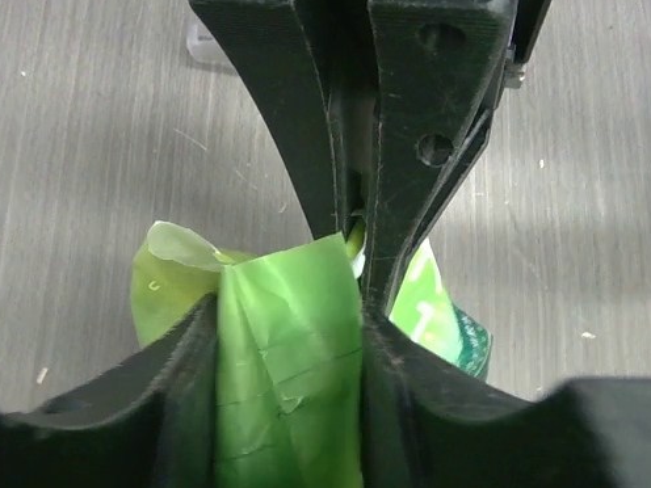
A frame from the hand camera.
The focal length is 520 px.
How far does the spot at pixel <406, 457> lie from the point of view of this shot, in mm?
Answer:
73 millimeters
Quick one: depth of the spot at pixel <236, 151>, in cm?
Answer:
36.2 centimeters
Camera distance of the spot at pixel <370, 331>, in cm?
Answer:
11.2 centimeters
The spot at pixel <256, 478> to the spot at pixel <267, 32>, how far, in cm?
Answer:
9.5 centimeters
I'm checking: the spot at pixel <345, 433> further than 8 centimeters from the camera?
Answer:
Yes
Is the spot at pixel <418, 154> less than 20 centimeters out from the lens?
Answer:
Yes
